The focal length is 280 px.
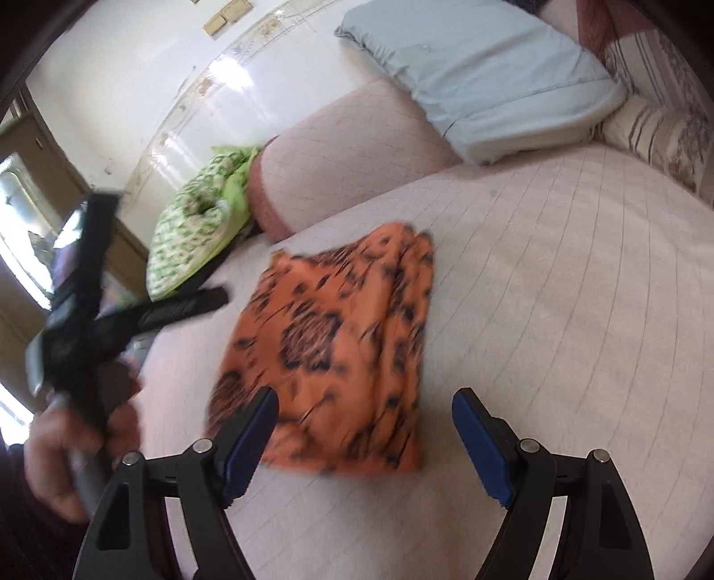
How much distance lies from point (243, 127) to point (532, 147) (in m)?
0.84

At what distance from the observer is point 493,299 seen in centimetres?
22.6

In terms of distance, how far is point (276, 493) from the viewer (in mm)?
206

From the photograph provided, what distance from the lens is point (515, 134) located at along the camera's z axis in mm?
261

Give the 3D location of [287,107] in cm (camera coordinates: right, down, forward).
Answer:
(-22.7, -62.8, 64.2)

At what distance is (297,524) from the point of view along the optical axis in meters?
0.18

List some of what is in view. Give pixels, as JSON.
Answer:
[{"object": "striped cushion", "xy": [661, 134]}]

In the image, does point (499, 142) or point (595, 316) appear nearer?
point (595, 316)

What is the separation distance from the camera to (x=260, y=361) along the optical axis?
25.8cm

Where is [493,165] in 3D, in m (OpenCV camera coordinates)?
(0.211, -0.238, 0.357)

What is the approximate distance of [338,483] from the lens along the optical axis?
190 millimetres

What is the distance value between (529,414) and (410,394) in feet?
0.28

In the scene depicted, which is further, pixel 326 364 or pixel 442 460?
pixel 326 364

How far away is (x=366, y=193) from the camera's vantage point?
1.713 feet

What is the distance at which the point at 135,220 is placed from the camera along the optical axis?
0.97 meters

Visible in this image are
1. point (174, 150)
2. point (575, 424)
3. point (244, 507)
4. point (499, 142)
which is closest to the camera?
point (575, 424)

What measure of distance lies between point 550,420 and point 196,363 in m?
0.54

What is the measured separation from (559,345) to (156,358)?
2.941ft
